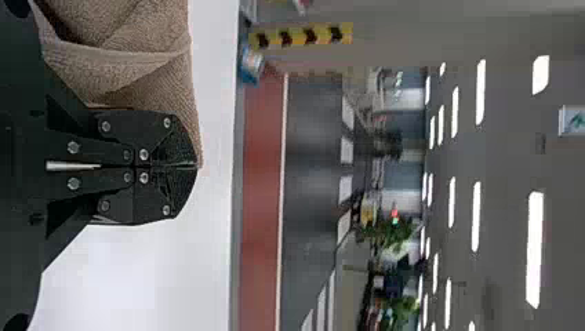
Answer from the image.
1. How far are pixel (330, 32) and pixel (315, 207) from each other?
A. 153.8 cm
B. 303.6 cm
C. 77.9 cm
B. 303.6 cm
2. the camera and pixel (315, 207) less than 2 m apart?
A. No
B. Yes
A. No
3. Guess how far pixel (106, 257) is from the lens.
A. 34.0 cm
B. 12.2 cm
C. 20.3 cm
A. 34.0 cm
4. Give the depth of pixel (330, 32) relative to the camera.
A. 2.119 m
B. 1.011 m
A. 2.119 m
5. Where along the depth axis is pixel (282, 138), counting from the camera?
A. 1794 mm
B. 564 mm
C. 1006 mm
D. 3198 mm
D. 3198 mm
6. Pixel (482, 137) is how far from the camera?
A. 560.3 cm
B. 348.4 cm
A. 560.3 cm
